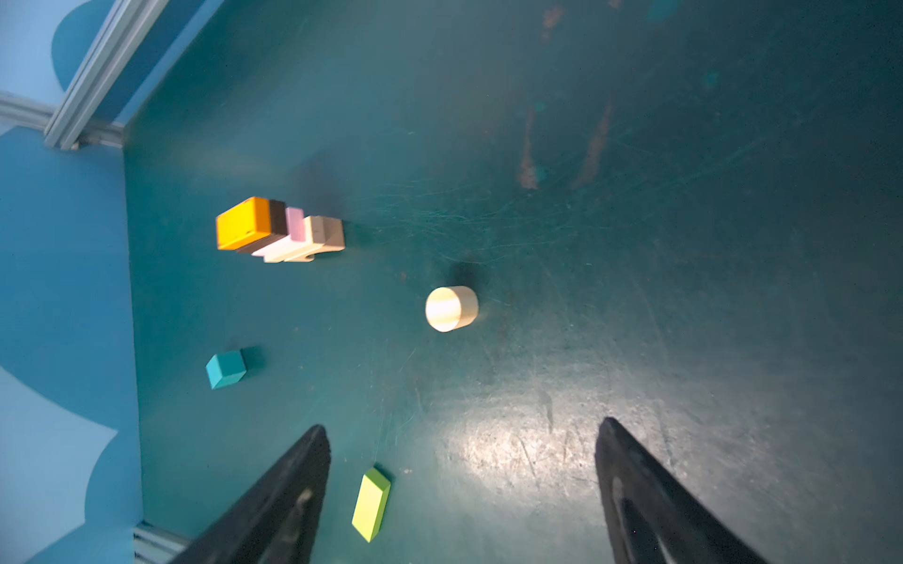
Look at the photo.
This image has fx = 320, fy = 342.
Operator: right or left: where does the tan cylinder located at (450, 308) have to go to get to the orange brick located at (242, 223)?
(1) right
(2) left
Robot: (2)
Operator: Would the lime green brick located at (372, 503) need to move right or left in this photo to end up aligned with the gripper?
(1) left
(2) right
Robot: (2)
